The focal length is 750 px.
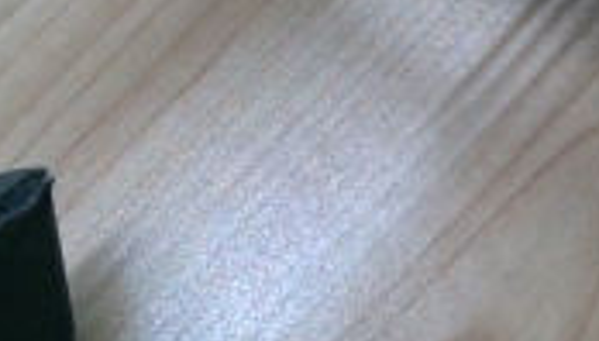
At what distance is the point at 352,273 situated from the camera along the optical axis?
12.8 cm

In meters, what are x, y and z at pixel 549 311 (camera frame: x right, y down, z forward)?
(0.043, 0.024, 0.123)

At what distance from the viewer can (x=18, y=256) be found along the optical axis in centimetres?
8.9

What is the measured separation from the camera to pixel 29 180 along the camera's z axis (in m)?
0.093

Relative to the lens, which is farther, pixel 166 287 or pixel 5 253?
pixel 166 287

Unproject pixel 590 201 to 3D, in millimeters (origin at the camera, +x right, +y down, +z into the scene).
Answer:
(53, 6, 130)

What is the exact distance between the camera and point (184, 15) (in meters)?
0.149

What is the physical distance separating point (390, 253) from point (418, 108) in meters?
0.028

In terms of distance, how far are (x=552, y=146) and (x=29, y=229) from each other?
9.0cm

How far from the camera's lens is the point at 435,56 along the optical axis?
0.143m

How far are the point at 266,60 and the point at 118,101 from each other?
0.028 metres

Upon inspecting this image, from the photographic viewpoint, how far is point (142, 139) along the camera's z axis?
14.0 centimetres

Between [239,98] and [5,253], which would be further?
[239,98]

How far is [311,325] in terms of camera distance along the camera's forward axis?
125 millimetres

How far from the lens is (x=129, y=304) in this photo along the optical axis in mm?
129

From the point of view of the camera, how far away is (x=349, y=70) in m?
0.143

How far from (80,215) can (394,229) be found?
0.055m

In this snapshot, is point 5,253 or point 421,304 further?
point 421,304

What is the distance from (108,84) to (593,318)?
3.83 inches

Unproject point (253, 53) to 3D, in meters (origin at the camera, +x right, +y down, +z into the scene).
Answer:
(-0.008, -0.022, 0.145)
